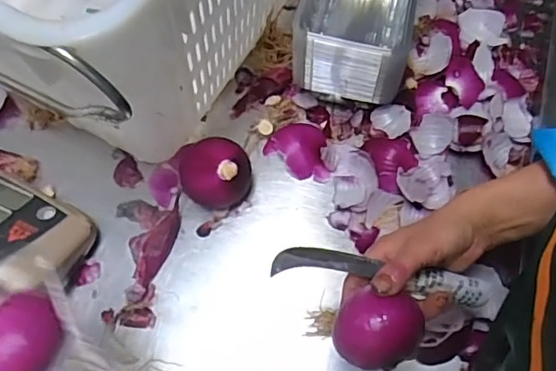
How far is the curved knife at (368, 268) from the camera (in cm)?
45.8
